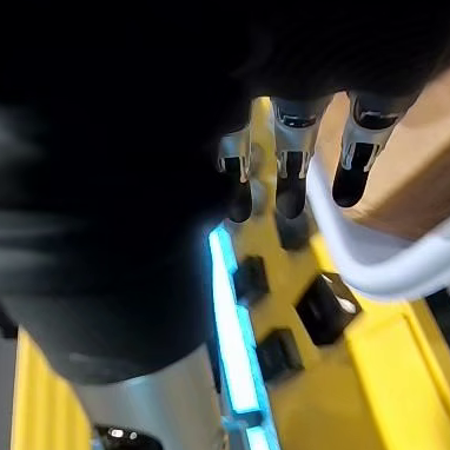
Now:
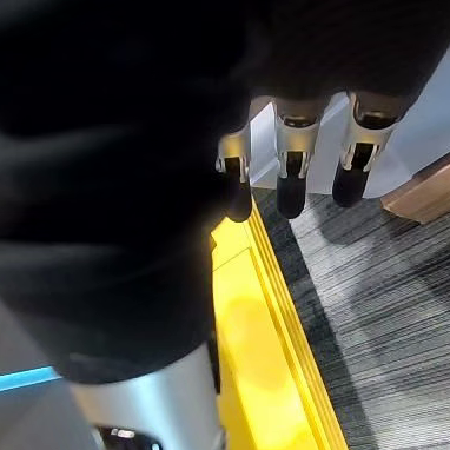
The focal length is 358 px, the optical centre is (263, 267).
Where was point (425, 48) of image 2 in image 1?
on the gripper
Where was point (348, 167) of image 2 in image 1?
on the gripper
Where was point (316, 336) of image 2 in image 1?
out of view
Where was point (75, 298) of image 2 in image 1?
on the gripper
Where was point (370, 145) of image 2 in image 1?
on the gripper
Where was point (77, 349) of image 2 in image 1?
on the gripper
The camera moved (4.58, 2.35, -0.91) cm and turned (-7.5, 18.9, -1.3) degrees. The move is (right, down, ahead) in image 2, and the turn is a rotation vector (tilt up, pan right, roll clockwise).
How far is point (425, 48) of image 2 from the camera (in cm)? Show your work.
Same point in image 1: it moves with the camera, so can't triangulate
Estimated depth ≈ 6.5 cm
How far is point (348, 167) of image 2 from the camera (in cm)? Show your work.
Same point in image 1: it moves with the camera, so can't triangulate
Estimated depth ≈ 13.2 cm
